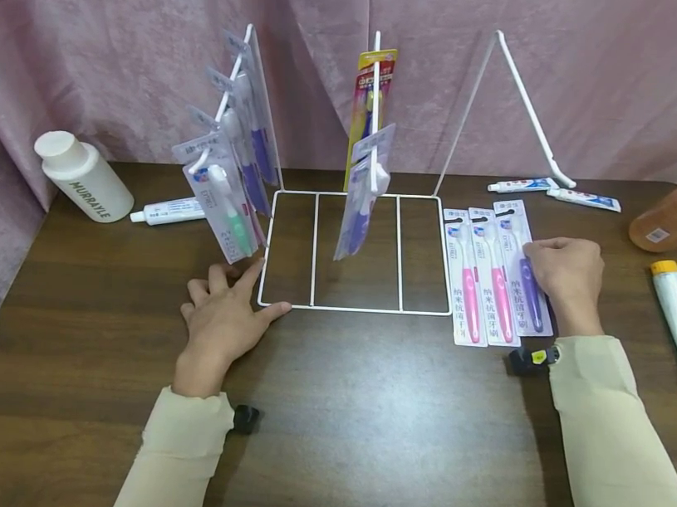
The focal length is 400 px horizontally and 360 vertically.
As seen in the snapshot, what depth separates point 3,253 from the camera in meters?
0.537

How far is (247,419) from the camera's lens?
1.461 feet

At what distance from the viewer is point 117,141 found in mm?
605

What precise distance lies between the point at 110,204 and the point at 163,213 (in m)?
0.074

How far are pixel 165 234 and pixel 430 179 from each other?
1.394ft

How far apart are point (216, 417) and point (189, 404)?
1.21 inches

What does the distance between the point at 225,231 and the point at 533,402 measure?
1.316ft

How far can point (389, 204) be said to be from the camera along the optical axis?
0.623m

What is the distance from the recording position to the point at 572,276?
1.513 ft

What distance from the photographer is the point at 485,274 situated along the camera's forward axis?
0.564m

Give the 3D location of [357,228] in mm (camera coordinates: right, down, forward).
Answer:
(19, -30, 416)

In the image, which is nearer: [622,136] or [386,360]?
[386,360]

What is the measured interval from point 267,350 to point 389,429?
0.175 meters

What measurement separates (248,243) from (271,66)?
9.45 inches

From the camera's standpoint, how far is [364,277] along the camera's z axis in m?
0.557

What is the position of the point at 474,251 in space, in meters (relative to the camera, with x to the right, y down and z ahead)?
(0.192, -0.004, 0.581)

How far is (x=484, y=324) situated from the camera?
528mm

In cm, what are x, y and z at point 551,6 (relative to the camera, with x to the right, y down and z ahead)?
(20.5, -26.4, 38.9)

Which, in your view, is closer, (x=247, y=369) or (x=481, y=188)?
(x=247, y=369)

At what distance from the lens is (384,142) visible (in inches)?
12.05
